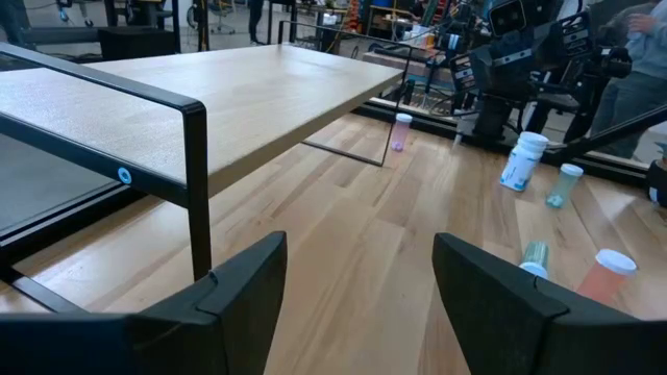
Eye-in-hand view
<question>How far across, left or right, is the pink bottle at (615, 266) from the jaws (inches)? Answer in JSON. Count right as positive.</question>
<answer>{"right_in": 8.9}</answer>
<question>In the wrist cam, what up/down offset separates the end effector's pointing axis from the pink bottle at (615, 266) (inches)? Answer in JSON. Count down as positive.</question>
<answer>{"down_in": 4.0}</answer>
